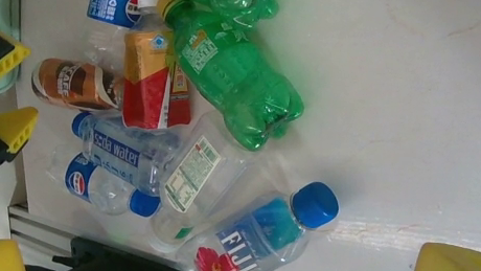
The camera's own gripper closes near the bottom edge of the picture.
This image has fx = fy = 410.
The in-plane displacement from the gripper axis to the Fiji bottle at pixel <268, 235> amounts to 0.038 metres right and 0.148 metres down.
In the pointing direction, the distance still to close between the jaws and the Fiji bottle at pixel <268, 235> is 0.167 metres.
